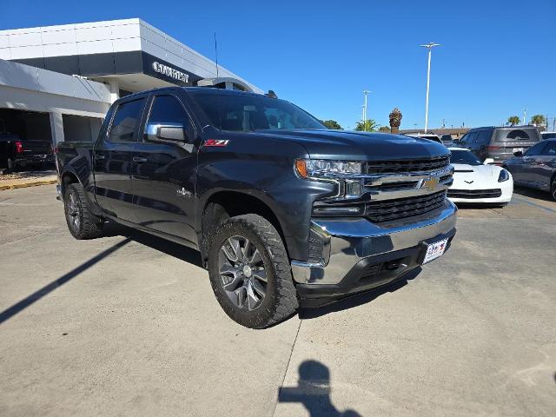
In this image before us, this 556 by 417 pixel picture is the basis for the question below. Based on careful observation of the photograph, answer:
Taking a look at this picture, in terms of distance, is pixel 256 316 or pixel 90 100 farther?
pixel 90 100

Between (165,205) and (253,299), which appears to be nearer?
(253,299)

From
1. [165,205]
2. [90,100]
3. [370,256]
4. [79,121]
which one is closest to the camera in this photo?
[370,256]

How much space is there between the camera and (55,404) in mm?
2238

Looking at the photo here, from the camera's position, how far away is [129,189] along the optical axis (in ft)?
13.8

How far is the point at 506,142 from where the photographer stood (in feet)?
39.6

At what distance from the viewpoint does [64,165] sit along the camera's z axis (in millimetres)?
5691

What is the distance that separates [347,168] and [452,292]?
1.94 m

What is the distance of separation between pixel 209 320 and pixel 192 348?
0.42 metres

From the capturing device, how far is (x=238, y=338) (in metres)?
2.93

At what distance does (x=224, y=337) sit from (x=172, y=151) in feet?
5.39

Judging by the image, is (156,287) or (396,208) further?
(156,287)

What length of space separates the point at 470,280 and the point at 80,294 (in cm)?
377

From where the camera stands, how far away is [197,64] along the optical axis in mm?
30859

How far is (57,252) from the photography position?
509 centimetres

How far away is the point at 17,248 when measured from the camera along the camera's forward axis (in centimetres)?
529

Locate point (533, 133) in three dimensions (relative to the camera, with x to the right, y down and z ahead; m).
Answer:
(7.76, -2.28, 12.31)

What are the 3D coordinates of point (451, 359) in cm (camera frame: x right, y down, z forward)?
(114, 99, 266)

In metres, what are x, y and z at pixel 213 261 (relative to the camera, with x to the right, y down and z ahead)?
(-0.52, 0.42, 3.25)

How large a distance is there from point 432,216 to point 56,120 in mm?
22364

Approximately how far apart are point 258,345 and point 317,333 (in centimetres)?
46

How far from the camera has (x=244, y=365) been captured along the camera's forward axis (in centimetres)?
261

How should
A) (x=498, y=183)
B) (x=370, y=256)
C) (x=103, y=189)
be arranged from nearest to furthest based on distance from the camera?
(x=370, y=256) < (x=103, y=189) < (x=498, y=183)
